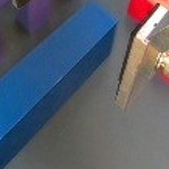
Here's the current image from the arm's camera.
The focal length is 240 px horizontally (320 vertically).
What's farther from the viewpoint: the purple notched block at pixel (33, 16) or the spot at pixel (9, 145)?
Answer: That's the purple notched block at pixel (33, 16).
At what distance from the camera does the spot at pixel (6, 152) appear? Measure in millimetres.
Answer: Depth: 200 millimetres.
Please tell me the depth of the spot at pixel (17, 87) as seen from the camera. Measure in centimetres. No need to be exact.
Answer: 21 centimetres, roughly.
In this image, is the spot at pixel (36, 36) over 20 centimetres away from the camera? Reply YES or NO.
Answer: YES.
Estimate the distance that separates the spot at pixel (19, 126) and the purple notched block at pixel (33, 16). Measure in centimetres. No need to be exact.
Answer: About 12 centimetres.
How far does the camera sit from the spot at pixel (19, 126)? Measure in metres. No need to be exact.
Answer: 0.20 metres or so.
